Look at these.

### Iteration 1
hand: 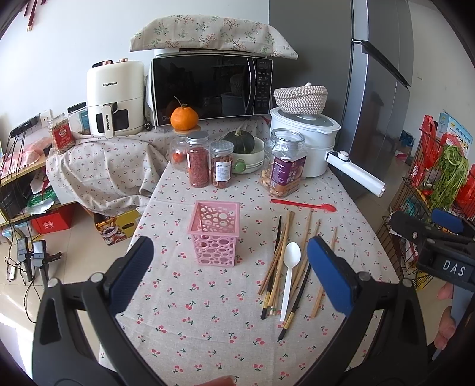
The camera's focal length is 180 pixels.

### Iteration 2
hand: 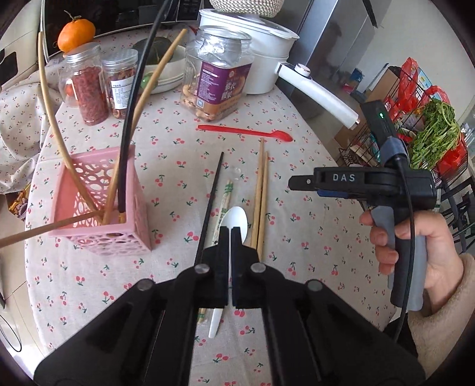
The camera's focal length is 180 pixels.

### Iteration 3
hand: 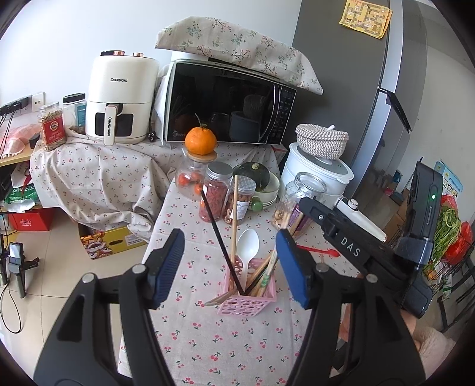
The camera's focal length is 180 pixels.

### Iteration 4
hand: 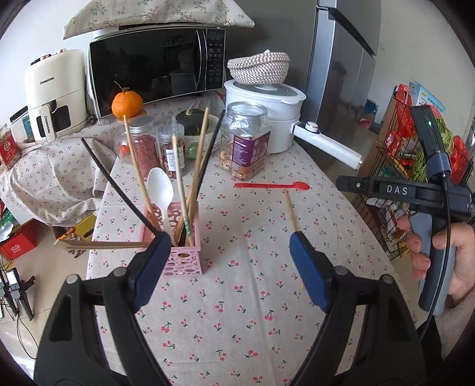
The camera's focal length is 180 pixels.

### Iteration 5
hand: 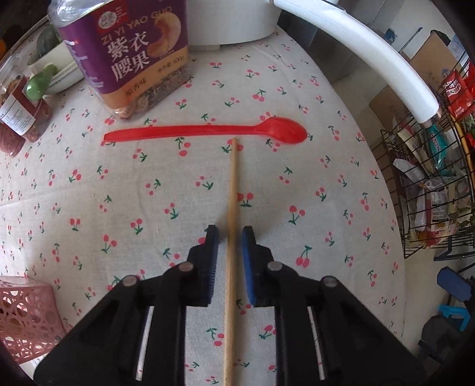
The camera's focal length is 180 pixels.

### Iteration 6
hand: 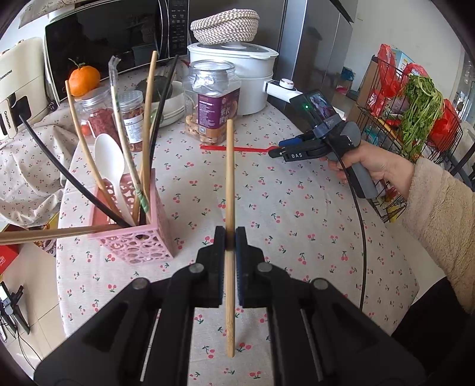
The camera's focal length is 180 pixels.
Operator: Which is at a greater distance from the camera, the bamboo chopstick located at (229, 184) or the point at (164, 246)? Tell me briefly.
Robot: That's the point at (164, 246).
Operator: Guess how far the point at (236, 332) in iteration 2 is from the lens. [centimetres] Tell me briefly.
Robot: 15.7 cm.
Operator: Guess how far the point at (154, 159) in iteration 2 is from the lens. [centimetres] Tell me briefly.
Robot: Roughly 25.0 cm from the viewpoint.
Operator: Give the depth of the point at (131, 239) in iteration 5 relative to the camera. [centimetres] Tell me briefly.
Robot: About 11.8 cm from the camera.
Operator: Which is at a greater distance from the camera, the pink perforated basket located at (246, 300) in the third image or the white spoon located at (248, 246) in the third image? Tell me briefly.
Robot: The white spoon.
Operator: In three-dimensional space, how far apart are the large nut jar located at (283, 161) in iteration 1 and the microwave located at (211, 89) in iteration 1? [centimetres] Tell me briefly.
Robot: ~37.5 cm
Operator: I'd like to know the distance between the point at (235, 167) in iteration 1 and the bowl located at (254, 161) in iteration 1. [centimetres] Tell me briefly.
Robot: Somewhere around 7.2 cm.
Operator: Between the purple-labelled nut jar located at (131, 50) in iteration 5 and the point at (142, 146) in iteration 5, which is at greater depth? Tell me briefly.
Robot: The point at (142, 146) in iteration 5 is farther.
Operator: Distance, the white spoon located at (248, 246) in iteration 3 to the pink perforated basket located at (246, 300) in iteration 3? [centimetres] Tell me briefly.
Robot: It comes to 8.4 cm.
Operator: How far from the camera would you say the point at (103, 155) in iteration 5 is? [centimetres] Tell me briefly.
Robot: The point at (103, 155) in iteration 5 sits about 13.3 cm away.
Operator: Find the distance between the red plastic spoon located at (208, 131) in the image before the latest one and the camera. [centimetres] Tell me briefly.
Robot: 14.7 cm from the camera.
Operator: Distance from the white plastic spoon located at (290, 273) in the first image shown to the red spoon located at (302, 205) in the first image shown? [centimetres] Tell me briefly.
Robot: The distance is about 21.2 cm.
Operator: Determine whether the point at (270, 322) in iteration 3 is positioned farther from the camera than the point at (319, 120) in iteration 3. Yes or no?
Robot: no
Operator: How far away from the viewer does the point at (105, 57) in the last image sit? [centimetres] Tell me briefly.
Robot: Approximately 31.7 cm.
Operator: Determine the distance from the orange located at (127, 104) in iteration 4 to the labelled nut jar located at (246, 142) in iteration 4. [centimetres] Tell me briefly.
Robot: The distance is about 30.0 cm.
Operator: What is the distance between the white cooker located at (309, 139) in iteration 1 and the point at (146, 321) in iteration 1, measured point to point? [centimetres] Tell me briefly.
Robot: About 55.4 cm, straight-line.
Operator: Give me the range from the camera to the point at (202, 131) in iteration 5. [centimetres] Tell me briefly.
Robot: Its depth is about 14.6 cm.
